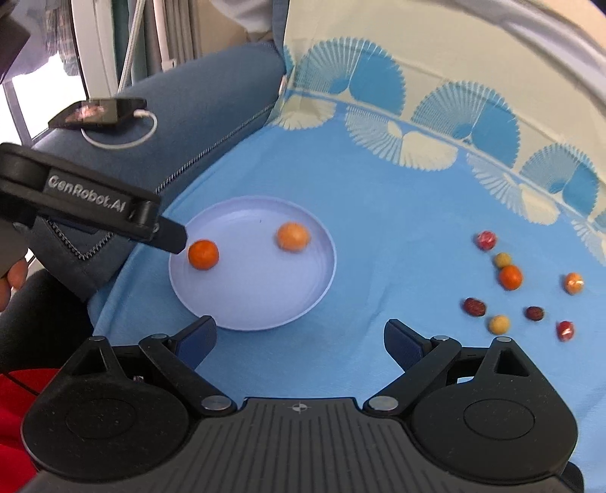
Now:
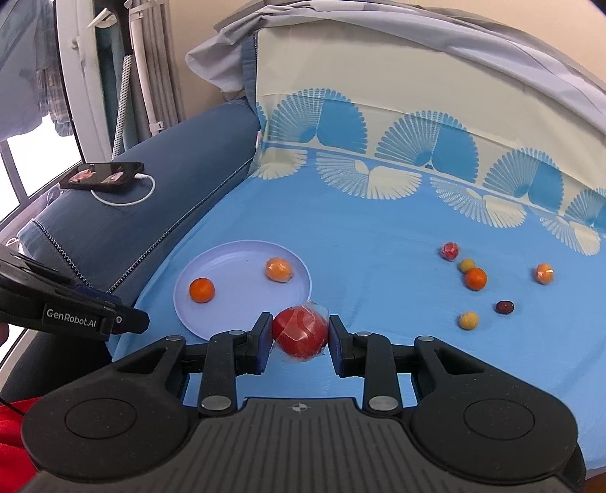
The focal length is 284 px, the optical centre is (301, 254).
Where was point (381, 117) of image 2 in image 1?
[422, 80]
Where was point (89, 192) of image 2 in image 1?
[79, 131]
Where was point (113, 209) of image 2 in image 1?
[103, 152]
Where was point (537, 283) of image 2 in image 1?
[565, 292]
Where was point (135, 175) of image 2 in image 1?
[134, 112]
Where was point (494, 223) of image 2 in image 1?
[529, 217]
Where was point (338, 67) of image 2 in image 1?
[382, 19]
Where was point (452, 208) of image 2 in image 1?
[488, 192]
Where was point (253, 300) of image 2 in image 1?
[261, 271]
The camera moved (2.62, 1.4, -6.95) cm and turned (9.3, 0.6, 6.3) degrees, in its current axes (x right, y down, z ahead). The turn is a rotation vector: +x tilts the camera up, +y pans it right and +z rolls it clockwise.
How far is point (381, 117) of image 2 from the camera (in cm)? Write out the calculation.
Match in image 1: (422, 80)
Lens distortion: too large to triangulate
Depth ≈ 62.7 cm
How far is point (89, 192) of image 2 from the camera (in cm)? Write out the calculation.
Match in image 1: (79, 131)
Lens distortion: too large to triangulate
Depth ≈ 34.7 cm
